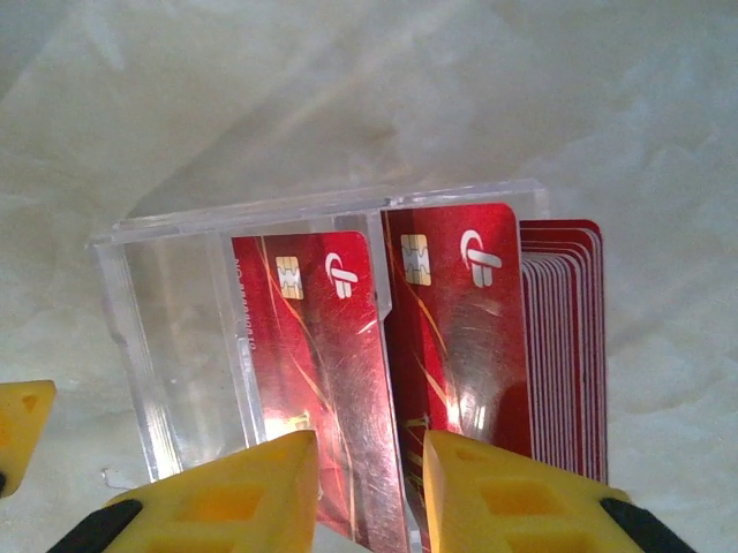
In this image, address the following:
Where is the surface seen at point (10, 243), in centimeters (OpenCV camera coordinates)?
(-11.7, -1.2, 14.7)

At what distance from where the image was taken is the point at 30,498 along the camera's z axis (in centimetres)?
16.5

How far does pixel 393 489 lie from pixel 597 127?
0.13 m

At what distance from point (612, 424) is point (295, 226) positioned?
140mm

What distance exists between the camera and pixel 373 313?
98mm

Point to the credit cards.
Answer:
(457, 334)

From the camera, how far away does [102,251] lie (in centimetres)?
14.9

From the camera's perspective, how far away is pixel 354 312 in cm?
10.1

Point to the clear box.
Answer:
(174, 334)

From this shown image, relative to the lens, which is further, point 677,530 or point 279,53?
point 677,530

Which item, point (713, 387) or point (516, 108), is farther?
point (713, 387)

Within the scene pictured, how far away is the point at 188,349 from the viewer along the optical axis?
0.16m

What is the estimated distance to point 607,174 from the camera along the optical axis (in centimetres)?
15.3

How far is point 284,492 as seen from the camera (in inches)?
2.61

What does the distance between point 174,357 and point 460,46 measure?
0.460 ft

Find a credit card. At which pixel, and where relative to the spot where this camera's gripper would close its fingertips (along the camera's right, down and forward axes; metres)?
(323,369), offset (-0.012, -0.014, 0.019)

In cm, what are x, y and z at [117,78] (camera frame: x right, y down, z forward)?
(-7.8, -6.3, 13.9)

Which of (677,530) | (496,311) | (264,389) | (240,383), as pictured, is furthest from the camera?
(677,530)

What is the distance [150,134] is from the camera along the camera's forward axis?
0.14 metres

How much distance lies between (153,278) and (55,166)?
4.6 centimetres
